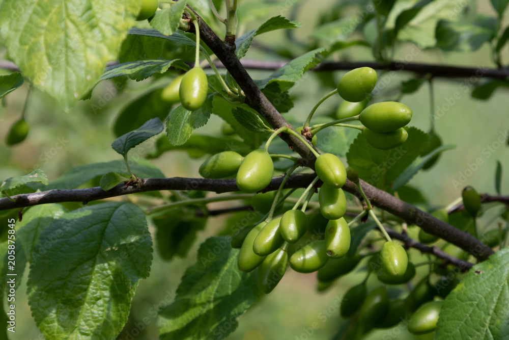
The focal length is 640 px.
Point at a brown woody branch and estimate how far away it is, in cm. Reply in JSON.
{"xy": [430, 250], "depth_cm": 25.6}
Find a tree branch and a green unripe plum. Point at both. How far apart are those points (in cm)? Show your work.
Tree branch: at (309, 158), depth ≈ 20.0 cm
Green unripe plum: at (386, 116), depth ≈ 18.6 cm
Offset in the image plane ≈ 2.4 cm
Depth offset = 20.0 - 18.6 = 1.4 cm
Distance = √(offset in the image plane² + depth offset²) = √(2.4² + 1.4²) = 2.8 cm
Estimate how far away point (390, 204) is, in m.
0.22
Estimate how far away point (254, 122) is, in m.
0.20
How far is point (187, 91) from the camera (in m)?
0.17
